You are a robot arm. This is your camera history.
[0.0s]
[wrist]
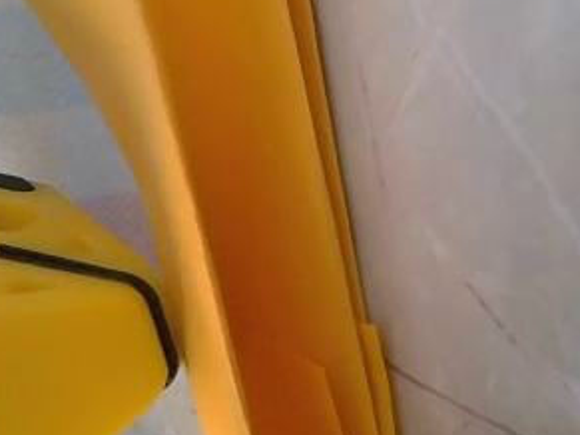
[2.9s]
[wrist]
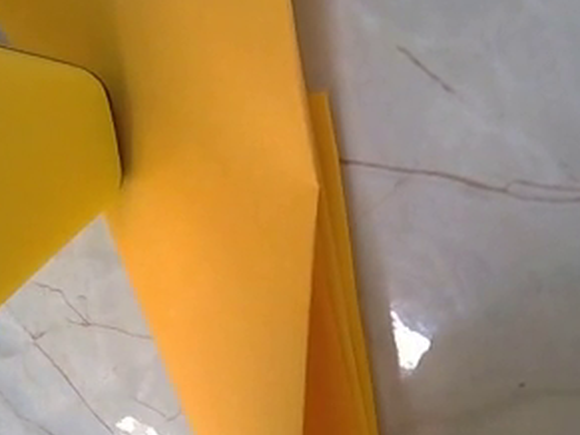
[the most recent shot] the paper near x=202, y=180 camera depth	9 cm
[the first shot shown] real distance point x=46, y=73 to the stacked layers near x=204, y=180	8 cm
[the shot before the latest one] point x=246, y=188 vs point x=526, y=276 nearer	Point x=526, y=276
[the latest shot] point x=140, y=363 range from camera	11 cm
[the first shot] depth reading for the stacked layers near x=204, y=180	8 cm
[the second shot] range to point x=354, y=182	8 cm
